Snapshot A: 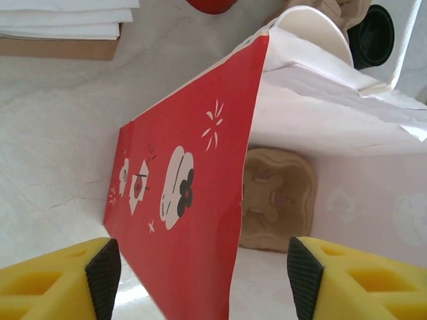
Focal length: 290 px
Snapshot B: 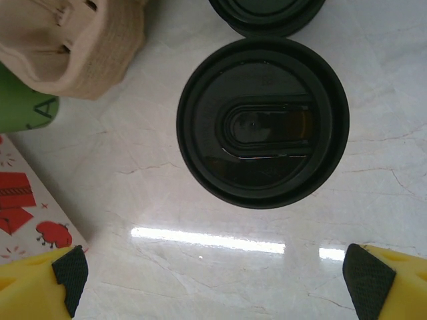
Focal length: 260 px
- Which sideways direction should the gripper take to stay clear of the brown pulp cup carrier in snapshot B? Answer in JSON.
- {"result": "right"}
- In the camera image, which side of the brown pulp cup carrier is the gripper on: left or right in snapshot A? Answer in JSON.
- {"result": "left"}
